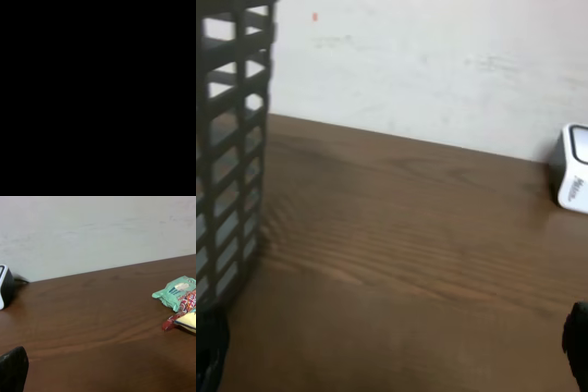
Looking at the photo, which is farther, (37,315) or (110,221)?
(110,221)

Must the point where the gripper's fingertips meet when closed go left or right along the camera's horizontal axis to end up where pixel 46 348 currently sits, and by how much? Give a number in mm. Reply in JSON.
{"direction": "left", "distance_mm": 102}

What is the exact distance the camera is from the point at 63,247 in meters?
0.552

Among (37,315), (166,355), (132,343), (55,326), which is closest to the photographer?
(166,355)

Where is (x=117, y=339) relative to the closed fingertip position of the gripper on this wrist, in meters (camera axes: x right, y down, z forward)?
(0.029, 0.050, 0.233)

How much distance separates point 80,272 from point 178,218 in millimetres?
353

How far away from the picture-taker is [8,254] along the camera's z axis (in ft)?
1.832

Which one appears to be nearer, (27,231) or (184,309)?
(184,309)

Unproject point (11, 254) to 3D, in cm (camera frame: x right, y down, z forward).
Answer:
(-26.1, -12.2, 55.7)

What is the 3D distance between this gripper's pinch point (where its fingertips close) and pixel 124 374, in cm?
19.6

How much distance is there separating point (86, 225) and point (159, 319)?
0.341 m

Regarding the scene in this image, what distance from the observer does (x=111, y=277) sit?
21.44 inches

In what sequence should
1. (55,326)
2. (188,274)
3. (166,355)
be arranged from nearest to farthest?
(166,355)
(55,326)
(188,274)

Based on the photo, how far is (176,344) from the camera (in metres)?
0.296

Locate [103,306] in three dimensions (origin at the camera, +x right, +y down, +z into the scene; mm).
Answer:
(15, 30, 422)

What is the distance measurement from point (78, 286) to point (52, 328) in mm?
178

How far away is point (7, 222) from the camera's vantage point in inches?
20.33

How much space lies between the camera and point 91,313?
40.5 centimetres

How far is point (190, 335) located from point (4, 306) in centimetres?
44.6

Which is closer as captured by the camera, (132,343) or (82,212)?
(132,343)

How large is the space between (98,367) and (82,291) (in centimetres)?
25.4

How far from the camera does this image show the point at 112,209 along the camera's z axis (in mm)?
502

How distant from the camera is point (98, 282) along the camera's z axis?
0.532 meters

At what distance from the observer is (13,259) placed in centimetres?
56.6

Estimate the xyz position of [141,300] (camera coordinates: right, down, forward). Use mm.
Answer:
(105, 16, 420)

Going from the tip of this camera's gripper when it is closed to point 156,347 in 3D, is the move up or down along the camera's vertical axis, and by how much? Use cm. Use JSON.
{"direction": "down", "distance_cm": 5.8}

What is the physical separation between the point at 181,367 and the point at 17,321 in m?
0.355
